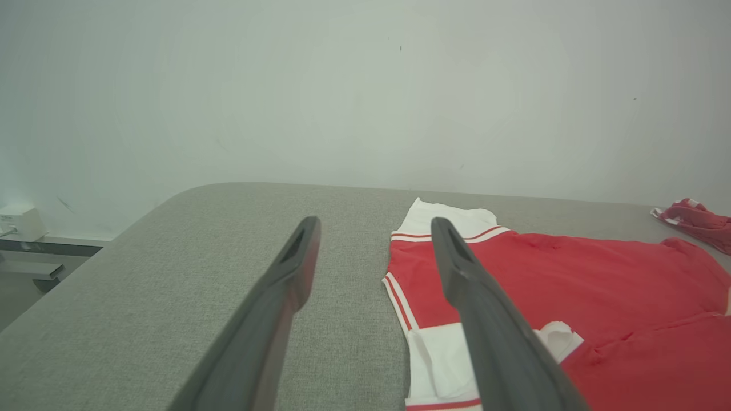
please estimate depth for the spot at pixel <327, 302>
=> approx. 267mm
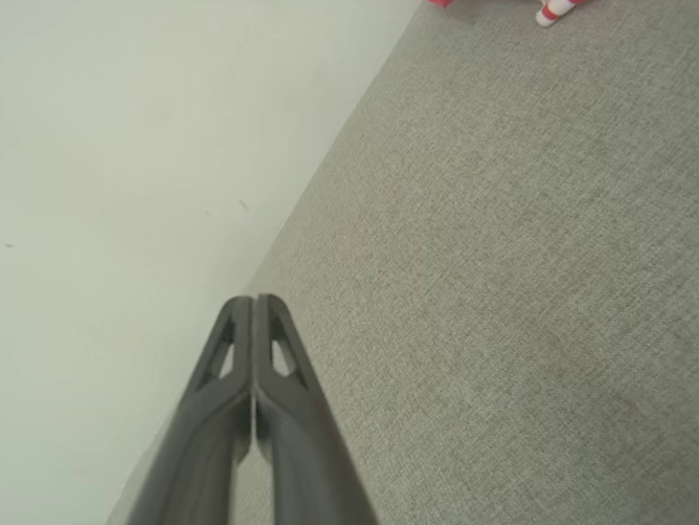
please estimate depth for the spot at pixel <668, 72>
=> approx. 207mm
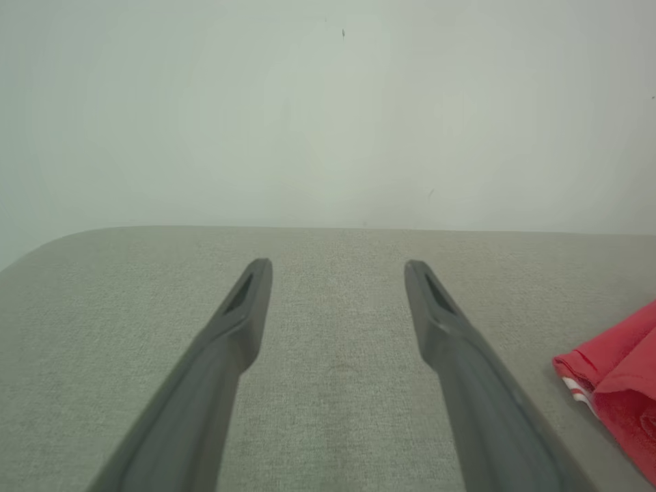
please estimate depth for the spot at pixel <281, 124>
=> approx. 557mm
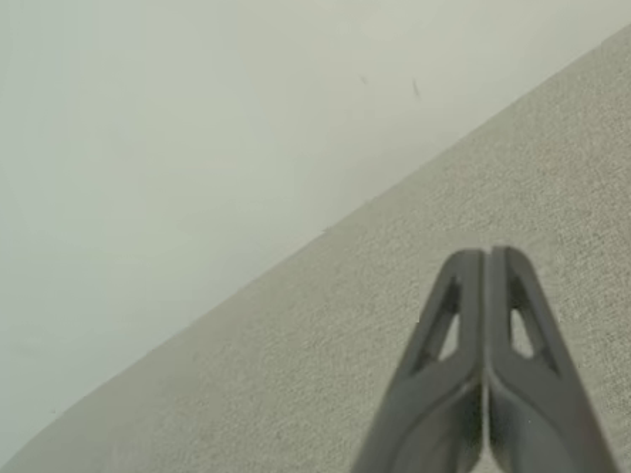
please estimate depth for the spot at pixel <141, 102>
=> approx. 730mm
